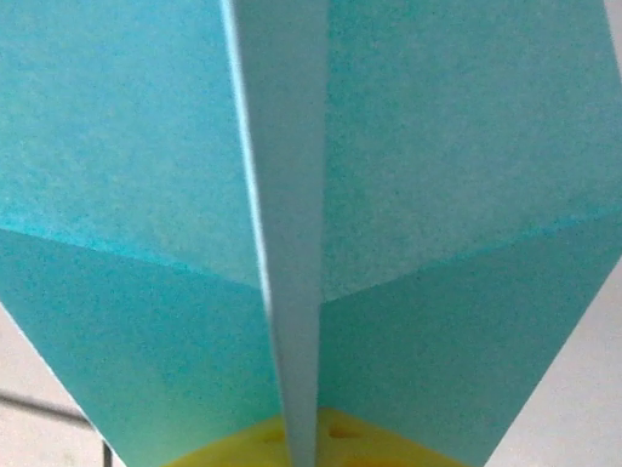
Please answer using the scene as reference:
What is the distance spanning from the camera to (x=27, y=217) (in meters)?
0.059

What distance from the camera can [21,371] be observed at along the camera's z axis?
178 millimetres

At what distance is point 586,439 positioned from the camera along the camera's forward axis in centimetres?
12.4

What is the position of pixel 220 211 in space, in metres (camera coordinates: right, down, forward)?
(-0.012, -0.003, 0.061)

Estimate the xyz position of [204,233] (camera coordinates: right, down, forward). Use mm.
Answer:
(-13, 0, 60)

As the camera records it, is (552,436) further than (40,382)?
No

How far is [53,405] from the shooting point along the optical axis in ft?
0.574

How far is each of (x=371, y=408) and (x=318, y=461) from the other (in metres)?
0.017

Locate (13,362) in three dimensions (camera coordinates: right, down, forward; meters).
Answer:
(-0.116, 0.050, 0.179)

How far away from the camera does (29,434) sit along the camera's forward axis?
180 mm

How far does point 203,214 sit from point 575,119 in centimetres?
5.5

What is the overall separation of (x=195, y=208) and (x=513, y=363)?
61 millimetres

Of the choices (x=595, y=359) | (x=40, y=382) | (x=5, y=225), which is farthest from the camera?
(x=40, y=382)

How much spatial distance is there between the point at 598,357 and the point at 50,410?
0.185 meters

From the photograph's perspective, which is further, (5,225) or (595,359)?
(595,359)

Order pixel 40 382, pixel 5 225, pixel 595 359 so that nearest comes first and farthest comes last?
pixel 5 225, pixel 595 359, pixel 40 382

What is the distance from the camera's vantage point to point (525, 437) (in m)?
0.128

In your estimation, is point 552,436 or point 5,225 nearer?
point 5,225

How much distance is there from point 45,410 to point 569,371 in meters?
0.181

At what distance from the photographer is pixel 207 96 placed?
65mm

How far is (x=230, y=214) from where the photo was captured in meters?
0.061

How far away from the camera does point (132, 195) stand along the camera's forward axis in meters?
0.061
